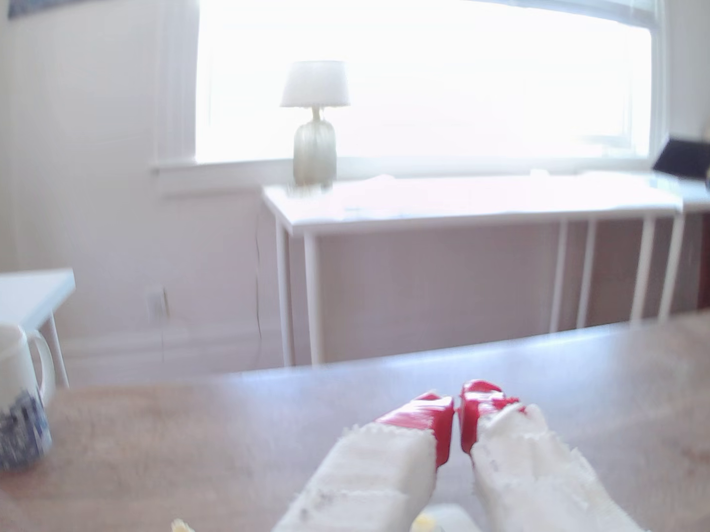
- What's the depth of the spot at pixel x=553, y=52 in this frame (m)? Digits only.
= 1.994
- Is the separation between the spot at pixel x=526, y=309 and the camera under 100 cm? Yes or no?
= No
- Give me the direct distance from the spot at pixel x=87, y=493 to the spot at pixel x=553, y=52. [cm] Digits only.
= 208.8
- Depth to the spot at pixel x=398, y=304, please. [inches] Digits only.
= 83.4
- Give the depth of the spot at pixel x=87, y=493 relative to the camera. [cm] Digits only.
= 37.0
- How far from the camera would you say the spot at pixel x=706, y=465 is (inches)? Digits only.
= 14.8
